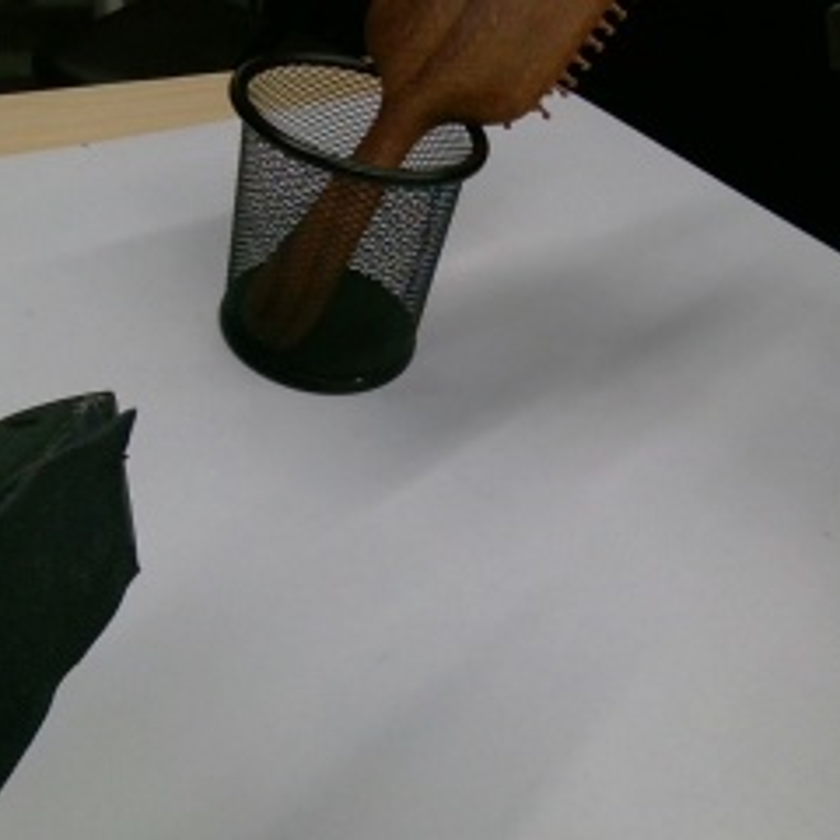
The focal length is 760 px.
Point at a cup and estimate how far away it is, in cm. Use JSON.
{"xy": [341, 225], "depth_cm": 25.3}
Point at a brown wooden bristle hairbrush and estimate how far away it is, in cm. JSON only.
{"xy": [474, 57], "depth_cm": 26.7}
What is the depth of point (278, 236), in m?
0.265
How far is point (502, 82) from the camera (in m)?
0.268
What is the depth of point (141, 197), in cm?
36.1
